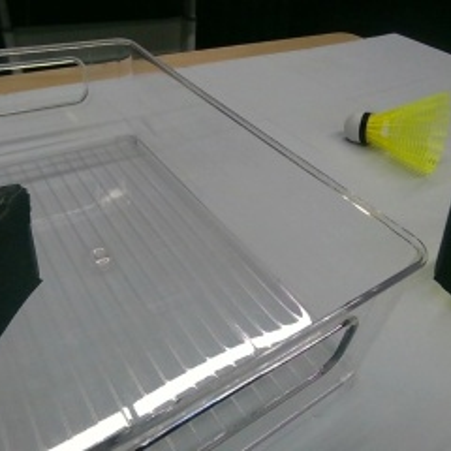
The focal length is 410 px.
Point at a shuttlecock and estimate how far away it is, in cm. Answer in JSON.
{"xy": [404, 130], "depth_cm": 32.4}
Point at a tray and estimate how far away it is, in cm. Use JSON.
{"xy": [196, 324], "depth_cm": 20.3}
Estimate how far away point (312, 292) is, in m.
0.226
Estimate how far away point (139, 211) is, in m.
0.267
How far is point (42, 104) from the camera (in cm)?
28.6
